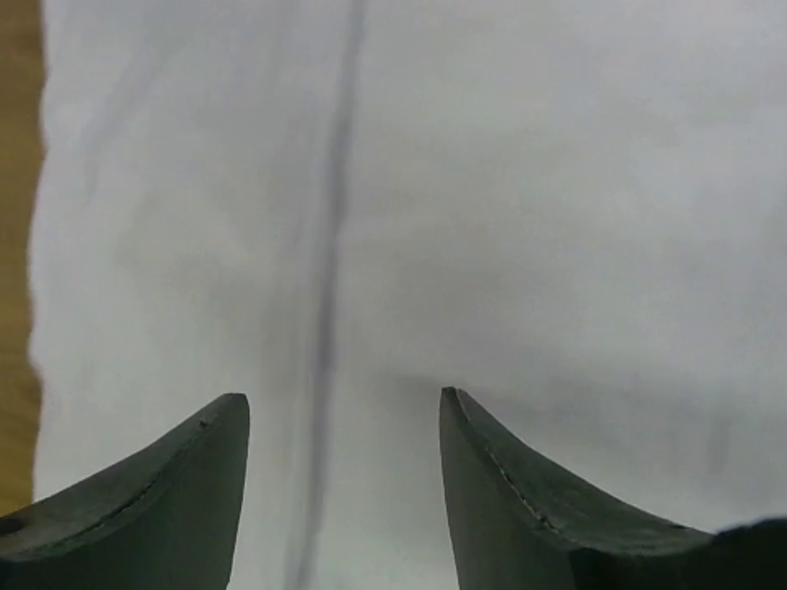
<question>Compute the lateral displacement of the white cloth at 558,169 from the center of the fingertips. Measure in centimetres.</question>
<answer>Right 5.8 centimetres.</answer>
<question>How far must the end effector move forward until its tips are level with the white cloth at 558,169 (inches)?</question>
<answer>2.5 inches.</answer>
